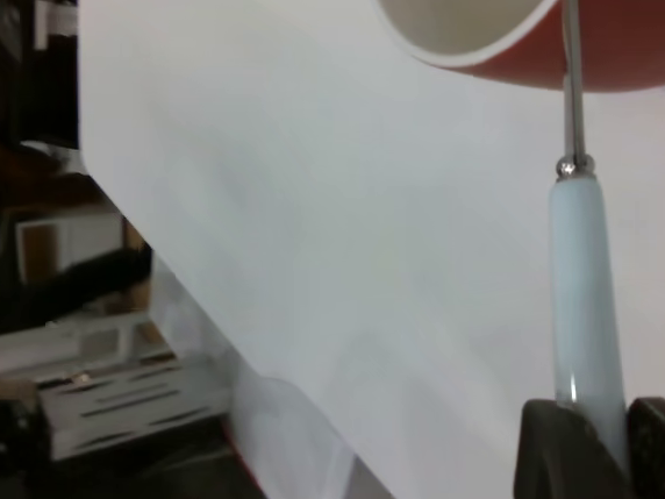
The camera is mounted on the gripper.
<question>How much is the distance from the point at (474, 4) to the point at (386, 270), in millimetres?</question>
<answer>174 mm.</answer>
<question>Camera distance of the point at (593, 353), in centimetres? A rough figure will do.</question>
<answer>12 cm.</answer>
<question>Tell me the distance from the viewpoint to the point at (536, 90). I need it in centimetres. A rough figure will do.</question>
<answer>25 cm.</answer>
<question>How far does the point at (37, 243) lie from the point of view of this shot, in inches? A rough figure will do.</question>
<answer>101 in.</answer>
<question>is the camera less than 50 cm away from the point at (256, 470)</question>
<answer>No.</answer>
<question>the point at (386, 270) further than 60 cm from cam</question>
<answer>No.</answer>
